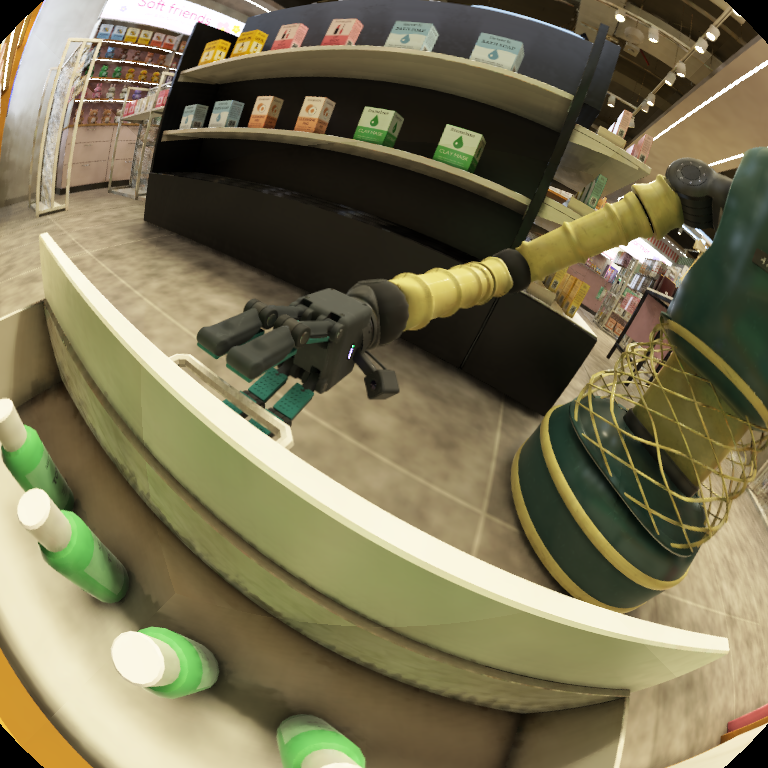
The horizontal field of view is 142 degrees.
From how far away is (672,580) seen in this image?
319 mm

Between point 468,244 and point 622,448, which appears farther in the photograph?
point 468,244

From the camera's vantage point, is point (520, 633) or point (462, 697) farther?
point (462, 697)

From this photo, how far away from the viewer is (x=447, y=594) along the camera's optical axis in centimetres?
10.7

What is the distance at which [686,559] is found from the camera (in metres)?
0.313

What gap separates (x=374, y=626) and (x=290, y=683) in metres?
0.164

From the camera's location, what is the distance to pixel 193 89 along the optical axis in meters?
0.982

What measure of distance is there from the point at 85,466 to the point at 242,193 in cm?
119.2

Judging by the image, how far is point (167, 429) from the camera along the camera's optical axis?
148 millimetres

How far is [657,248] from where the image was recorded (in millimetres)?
6214

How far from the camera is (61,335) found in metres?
0.221

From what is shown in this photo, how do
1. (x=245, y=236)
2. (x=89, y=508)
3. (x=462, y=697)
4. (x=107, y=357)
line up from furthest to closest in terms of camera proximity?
(x=245, y=236)
(x=89, y=508)
(x=462, y=697)
(x=107, y=357)

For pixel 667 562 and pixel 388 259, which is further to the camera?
pixel 388 259

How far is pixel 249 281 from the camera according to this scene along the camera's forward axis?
105.3 centimetres

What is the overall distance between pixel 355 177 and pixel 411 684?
1.561 m

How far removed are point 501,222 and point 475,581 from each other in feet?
4.078

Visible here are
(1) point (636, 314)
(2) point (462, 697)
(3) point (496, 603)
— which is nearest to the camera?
(3) point (496, 603)

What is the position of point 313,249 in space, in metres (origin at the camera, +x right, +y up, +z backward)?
(-0.253, 0.482, -1.019)

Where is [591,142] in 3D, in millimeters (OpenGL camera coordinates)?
(588, 684, -542)

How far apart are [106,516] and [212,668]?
21.8 cm

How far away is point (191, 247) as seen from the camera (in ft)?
3.883

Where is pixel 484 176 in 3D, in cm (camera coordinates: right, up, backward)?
(39.1, 80.8, -97.3)

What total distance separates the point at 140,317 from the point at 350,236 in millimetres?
706
